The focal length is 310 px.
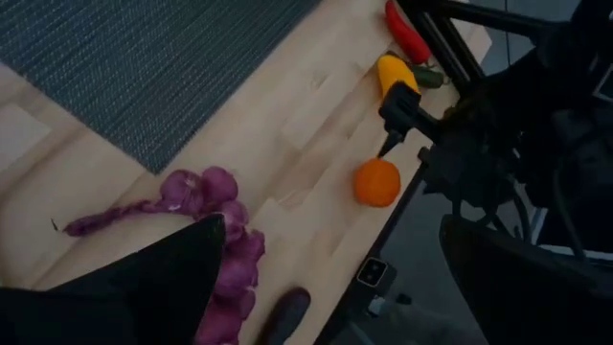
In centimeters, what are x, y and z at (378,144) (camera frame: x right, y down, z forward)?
(12.1, -5.4, 53.6)

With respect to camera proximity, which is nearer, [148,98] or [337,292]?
[148,98]

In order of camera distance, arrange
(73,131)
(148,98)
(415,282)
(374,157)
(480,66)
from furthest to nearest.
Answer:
(415,282) → (480,66) → (374,157) → (148,98) → (73,131)

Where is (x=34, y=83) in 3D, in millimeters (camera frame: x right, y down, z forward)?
(-281, -94, 315)

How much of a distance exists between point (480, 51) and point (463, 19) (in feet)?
0.645

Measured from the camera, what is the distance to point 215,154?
0.401m

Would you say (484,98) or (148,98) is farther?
(148,98)

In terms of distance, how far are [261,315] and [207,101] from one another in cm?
29.7

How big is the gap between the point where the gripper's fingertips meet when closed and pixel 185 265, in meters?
0.052

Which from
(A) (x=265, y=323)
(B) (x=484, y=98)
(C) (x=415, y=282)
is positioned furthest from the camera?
(C) (x=415, y=282)

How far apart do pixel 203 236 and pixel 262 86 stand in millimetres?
378

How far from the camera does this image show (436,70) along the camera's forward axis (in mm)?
610

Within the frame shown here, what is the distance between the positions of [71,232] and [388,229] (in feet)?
1.458

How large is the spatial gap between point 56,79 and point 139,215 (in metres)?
0.167

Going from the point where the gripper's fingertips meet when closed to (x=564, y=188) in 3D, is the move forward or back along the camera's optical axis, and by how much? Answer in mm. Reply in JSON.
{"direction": "forward", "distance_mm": 126}

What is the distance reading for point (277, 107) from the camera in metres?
0.445

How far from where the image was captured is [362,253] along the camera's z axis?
1.676ft

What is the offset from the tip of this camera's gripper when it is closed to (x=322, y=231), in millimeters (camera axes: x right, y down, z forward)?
(11, 67, 366)

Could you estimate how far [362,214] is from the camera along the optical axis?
0.514m

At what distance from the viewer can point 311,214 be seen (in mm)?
467

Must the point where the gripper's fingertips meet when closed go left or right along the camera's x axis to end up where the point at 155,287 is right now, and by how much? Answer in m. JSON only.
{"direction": "left", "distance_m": 0.042}

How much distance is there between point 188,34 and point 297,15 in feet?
0.549

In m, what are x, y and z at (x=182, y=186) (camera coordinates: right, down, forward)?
(-0.130, 0.011, 0.319)

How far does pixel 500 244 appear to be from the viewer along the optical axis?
0.080 meters

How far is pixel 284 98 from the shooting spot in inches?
17.79

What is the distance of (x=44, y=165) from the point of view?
1.039 ft

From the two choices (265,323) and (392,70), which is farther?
(392,70)
